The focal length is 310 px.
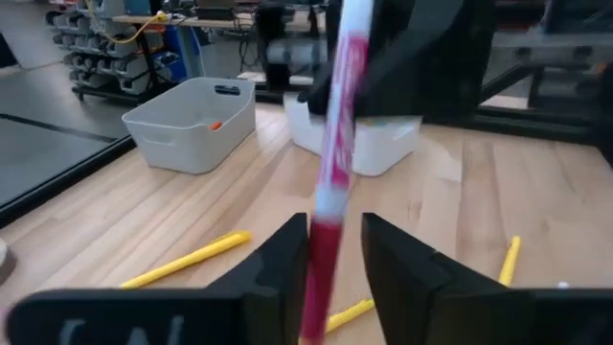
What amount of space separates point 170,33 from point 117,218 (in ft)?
10.814

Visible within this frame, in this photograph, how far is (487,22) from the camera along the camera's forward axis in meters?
0.125

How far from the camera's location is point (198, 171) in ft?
1.515

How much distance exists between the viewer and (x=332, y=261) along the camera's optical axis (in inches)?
3.91

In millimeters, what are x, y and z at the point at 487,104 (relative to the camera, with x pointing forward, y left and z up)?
(577, -334, 133)

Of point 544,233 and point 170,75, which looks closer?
point 544,233

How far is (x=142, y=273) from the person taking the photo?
0.322 metres

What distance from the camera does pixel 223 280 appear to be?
63 millimetres

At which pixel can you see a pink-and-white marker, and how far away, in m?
(337,164), 0.098 m

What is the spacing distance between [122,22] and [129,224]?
2.776m

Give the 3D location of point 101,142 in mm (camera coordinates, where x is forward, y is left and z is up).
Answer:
(2467, 1667, 268)

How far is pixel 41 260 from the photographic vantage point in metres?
0.342

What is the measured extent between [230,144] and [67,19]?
3.205m

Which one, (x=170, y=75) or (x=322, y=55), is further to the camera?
(x=170, y=75)

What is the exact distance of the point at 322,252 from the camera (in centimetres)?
9.8

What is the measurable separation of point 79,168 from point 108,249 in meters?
0.194

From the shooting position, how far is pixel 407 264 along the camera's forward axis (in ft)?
0.224

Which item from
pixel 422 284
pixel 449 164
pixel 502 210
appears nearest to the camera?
pixel 422 284
